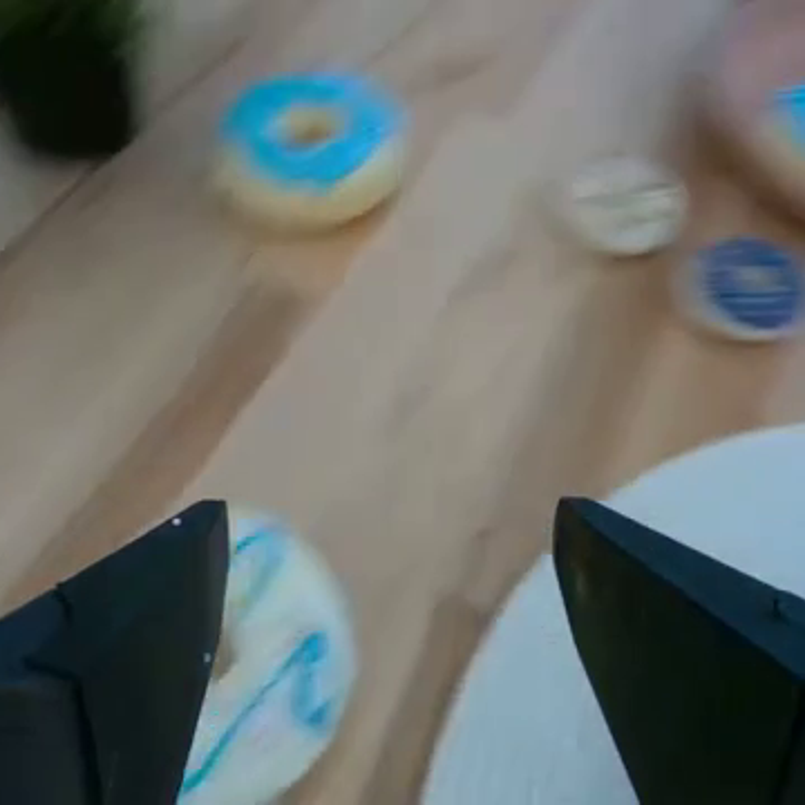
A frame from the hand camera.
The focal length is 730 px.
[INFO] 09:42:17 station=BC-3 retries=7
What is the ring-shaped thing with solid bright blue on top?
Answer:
A blue-frosted donut
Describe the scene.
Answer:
A gripper with two dark jaws is over a wooden surface holding several donuts, some with blue icing. Two small round items, one whitish and one blue, sit near the right side, and a large white round object is at the lower right. A dark pot with a green plant is in the upper left corner, and the image is blurry.
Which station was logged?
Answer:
BC-3
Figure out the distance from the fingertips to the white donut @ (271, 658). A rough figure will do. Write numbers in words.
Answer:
ninety-six millimetres
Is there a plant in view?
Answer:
Yes, there is a green plant in a dark pot.
